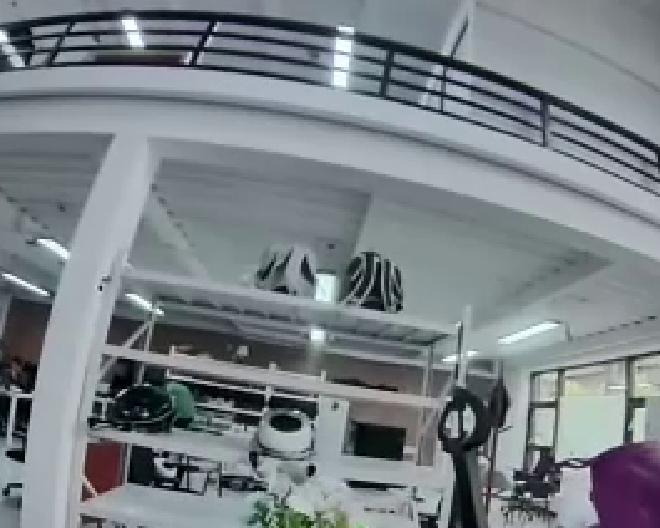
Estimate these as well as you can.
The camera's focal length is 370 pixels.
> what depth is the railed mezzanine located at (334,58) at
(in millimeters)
approximately 2732 mm
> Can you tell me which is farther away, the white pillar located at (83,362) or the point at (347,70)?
the point at (347,70)
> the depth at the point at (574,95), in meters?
approximately 2.983 m
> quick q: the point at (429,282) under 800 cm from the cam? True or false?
true
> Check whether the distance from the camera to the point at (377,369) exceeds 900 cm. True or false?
false
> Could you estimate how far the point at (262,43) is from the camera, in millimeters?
approximately 2746 mm
